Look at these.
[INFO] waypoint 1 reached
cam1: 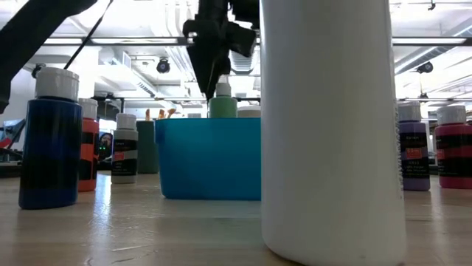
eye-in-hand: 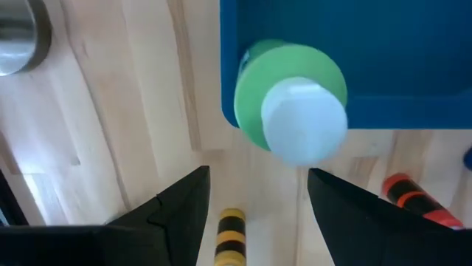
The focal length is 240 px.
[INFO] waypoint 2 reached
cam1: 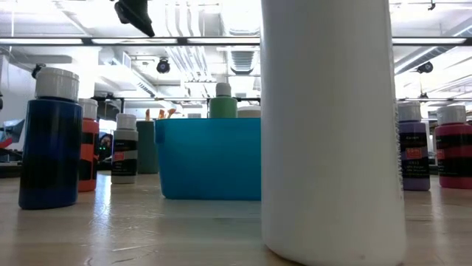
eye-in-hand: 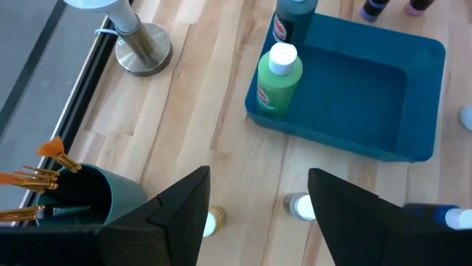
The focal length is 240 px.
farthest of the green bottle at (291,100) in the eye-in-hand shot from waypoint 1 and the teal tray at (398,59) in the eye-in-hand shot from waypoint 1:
the teal tray
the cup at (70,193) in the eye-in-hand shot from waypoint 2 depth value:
28.2cm
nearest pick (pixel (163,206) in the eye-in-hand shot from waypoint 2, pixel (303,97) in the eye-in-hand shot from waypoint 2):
pixel (163,206) in the eye-in-hand shot from waypoint 2
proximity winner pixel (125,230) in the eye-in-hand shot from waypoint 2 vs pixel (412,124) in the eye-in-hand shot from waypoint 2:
pixel (125,230) in the eye-in-hand shot from waypoint 2
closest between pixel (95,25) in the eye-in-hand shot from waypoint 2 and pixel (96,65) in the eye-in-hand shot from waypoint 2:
pixel (96,65) in the eye-in-hand shot from waypoint 2
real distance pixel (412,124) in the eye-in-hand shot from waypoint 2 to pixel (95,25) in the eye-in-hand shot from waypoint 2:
176.4cm
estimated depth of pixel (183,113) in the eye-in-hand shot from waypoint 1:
25.2cm
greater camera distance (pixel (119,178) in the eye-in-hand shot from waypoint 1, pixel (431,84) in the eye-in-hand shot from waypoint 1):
pixel (119,178) in the eye-in-hand shot from waypoint 1
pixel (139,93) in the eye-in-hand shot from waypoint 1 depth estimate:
24.4cm
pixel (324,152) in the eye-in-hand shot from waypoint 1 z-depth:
8.1cm
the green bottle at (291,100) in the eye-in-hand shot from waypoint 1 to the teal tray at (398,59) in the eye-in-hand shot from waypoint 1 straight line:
21.2cm
